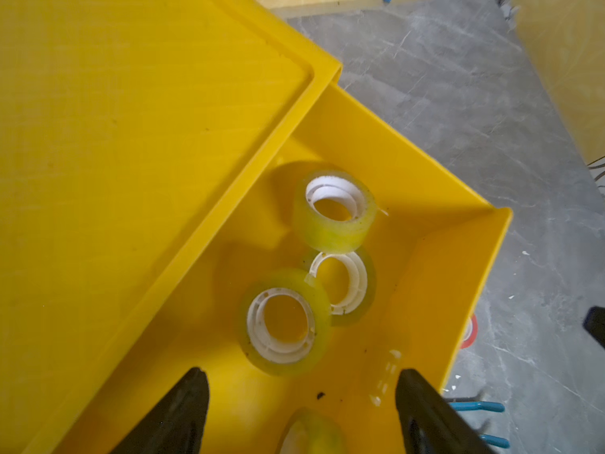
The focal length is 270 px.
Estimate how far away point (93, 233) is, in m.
0.090
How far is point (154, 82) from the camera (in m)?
0.106
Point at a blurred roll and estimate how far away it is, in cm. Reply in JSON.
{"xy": [311, 443], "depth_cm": 12.7}
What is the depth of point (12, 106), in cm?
9.4
